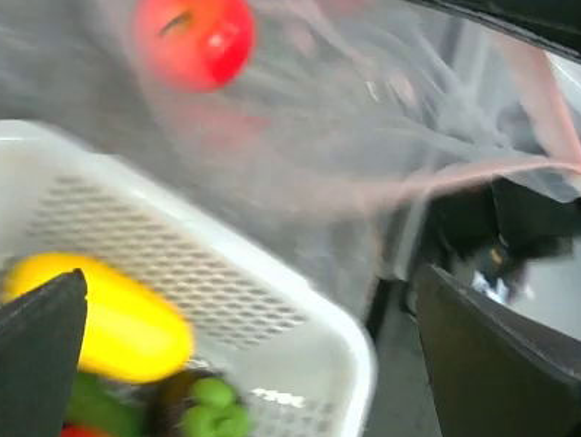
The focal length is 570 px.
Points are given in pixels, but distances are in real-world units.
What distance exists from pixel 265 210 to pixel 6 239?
0.196 meters

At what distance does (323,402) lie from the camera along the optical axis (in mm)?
351

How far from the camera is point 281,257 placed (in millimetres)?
456

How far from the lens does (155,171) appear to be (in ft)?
1.368

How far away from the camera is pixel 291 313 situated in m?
0.344

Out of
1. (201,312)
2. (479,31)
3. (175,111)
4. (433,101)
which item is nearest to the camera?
(201,312)

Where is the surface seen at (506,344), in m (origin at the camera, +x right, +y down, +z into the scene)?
(0.036, 0.021, 0.097)

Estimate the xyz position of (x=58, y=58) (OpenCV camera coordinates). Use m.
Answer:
(-0.167, -0.115, 0.398)

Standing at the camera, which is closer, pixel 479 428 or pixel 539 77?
pixel 479 428

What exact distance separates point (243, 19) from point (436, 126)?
25.5 cm

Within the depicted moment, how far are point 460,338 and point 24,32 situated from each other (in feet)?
1.260

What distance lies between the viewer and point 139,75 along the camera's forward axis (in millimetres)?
428

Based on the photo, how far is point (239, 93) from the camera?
470 millimetres

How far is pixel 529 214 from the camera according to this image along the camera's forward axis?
1.433 feet

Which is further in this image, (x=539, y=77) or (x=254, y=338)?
(x=254, y=338)

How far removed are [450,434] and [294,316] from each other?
0.737 feet

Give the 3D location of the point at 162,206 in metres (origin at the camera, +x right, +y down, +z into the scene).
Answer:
(-0.069, -0.007, 0.303)

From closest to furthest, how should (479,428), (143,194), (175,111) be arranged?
(479,428) → (143,194) → (175,111)

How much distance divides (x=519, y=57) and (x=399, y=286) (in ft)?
1.058

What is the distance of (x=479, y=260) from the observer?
54.0cm

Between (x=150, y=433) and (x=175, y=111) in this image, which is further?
(x=175, y=111)

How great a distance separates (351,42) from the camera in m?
0.549

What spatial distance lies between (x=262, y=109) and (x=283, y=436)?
258 mm
